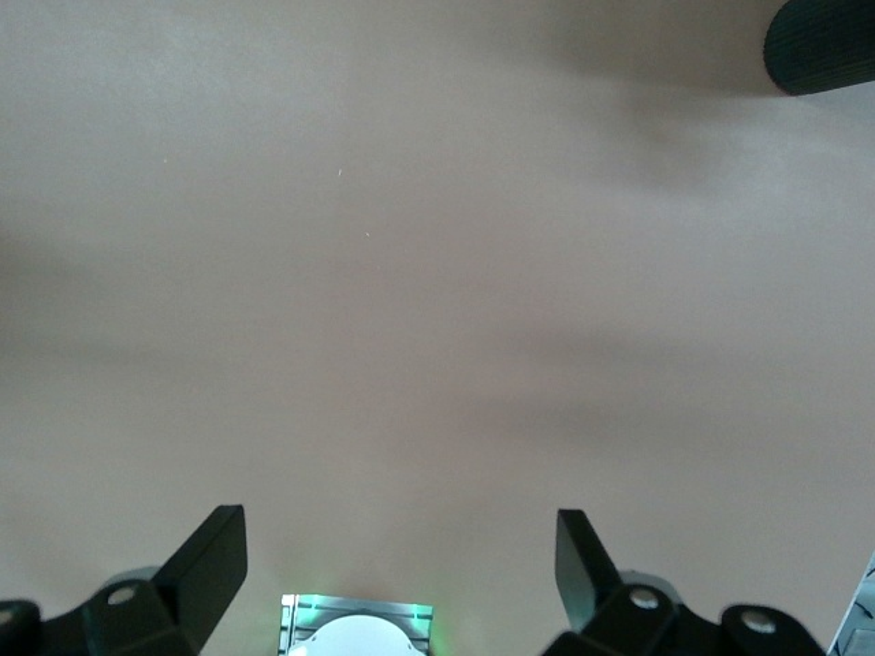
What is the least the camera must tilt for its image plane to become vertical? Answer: 74 deg
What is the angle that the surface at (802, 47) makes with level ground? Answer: 85 deg
